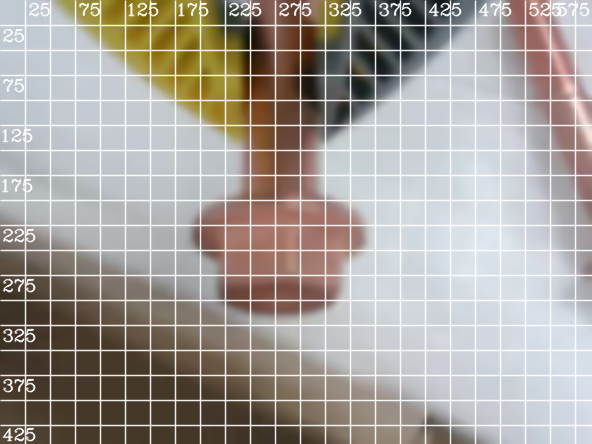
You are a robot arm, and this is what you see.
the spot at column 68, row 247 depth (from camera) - 21.8 cm
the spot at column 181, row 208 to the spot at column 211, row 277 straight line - 4.1 cm
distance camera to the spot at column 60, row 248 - 21.7 cm
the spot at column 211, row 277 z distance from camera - 22.6 cm
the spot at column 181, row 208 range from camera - 22.8 cm
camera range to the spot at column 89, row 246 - 22.0 cm
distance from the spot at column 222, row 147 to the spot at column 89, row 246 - 8.7 cm
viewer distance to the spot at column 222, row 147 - 23.1 cm
